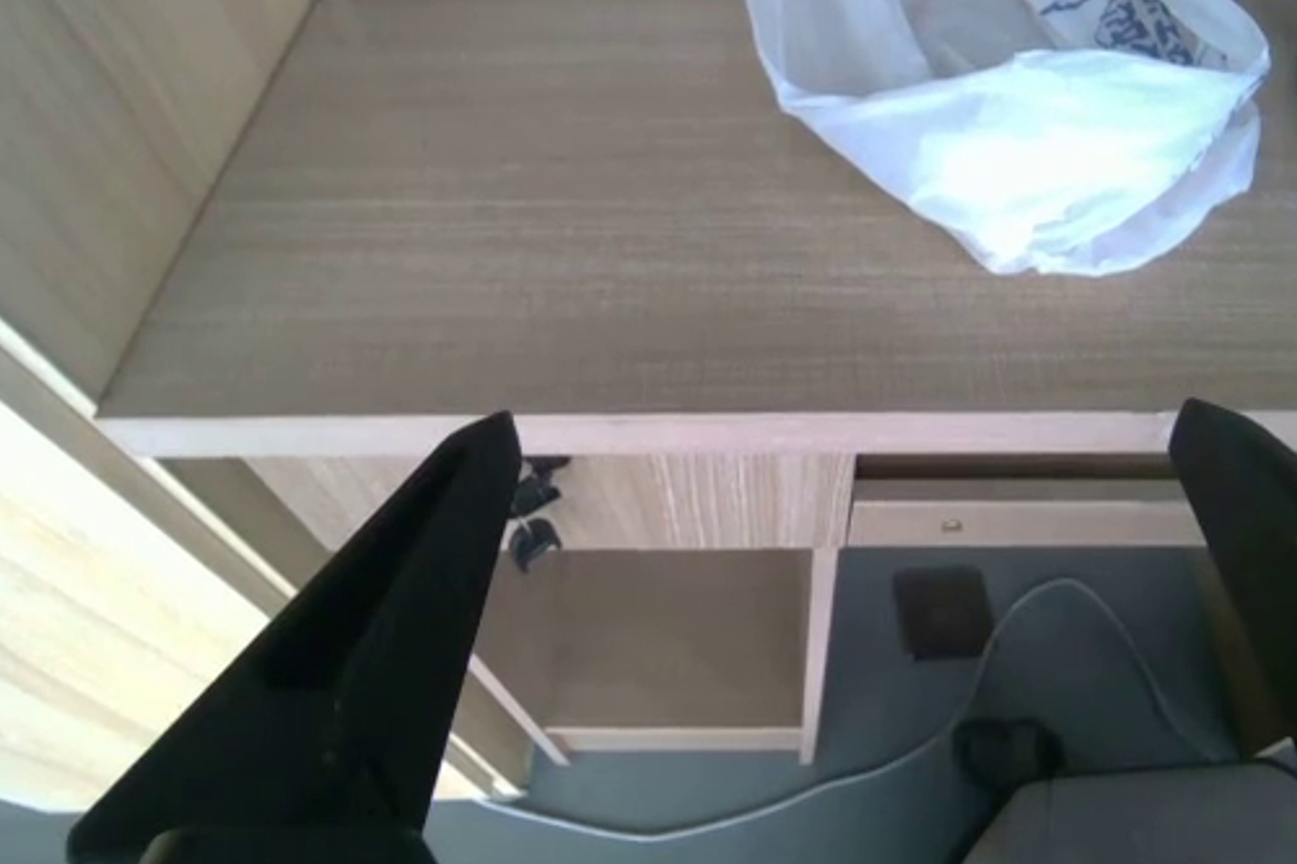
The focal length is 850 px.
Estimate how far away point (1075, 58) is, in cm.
33.8
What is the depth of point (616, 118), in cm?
46.1
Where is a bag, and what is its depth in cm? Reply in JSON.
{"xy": [1041, 110], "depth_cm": 34.5}
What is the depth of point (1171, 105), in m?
0.351
